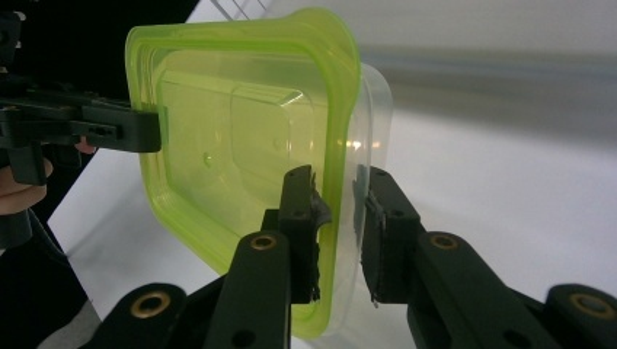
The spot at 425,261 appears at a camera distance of 0.06 m.
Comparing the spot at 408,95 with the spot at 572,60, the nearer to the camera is the spot at 572,60.
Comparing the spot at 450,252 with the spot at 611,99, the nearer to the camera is the spot at 450,252.
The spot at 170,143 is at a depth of 0.19 m.
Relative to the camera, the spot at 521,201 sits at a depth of 0.16 m.
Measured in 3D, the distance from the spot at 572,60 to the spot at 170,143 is 0.23 m.
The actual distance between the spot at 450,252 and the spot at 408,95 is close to 0.18 m.
